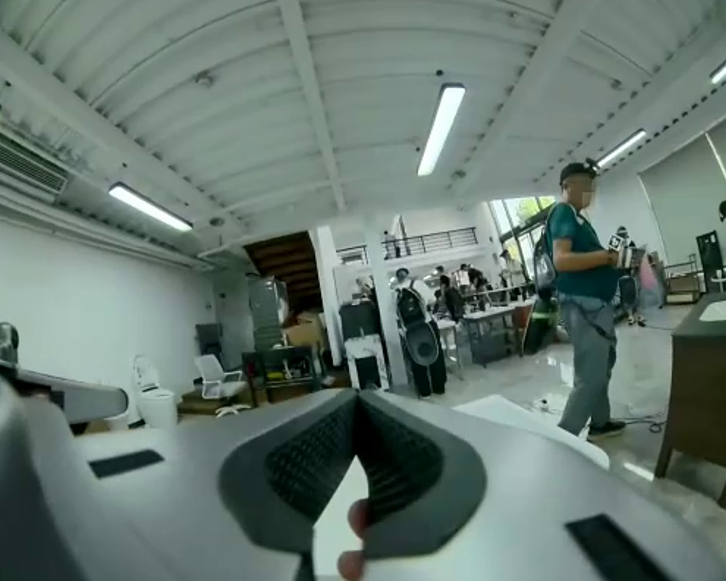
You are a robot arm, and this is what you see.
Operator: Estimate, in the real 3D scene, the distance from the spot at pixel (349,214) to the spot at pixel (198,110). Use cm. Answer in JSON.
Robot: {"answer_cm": 243.5}
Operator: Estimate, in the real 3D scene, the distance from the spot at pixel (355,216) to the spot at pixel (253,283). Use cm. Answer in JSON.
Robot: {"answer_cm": 217.2}
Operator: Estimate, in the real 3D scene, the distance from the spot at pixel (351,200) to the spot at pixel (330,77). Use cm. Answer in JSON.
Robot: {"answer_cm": 208.9}
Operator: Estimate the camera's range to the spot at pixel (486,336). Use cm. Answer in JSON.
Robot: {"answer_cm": 333.3}
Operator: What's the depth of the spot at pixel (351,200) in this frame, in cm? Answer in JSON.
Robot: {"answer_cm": 336.4}
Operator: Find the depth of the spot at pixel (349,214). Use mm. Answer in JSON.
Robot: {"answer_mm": 3367}
